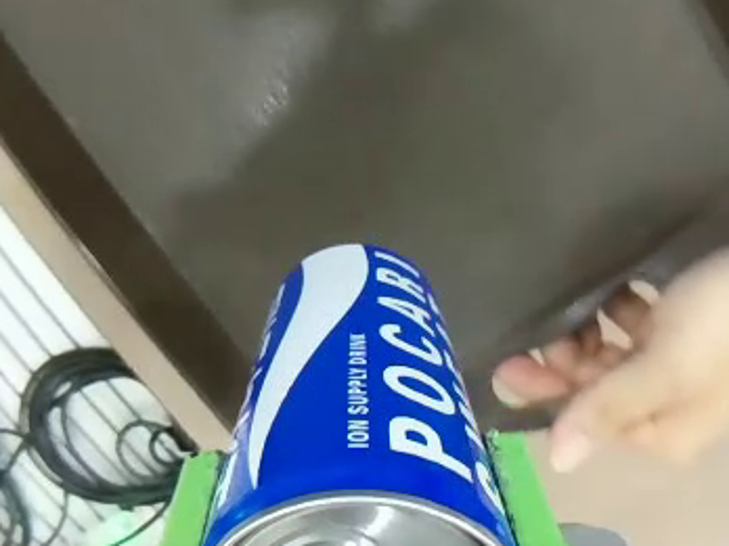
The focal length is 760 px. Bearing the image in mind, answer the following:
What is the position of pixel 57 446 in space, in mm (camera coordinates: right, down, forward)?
(-310, 173, 714)

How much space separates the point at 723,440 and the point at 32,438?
25.31 inches

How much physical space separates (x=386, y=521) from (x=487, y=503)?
1.6cm

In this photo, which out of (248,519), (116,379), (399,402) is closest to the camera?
(248,519)

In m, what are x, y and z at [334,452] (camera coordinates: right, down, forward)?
(-0.005, 0.026, 0.109)

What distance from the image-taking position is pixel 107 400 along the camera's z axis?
2.290 ft

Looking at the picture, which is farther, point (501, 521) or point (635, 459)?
point (635, 459)

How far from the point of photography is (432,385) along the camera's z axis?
0.137m

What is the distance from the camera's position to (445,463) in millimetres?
112

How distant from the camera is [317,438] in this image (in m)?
0.114

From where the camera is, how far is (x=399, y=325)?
0.159 meters

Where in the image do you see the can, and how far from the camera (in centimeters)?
(367, 440), 11.2 centimeters

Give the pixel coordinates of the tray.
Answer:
(317, 44)

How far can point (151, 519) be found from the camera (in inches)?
28.46

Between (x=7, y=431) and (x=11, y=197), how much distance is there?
12.92 inches

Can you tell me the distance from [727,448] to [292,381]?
56.0 cm

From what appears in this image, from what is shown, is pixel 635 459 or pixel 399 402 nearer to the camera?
pixel 399 402

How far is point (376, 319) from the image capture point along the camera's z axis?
0.519ft

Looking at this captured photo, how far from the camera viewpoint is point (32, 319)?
0.679 m
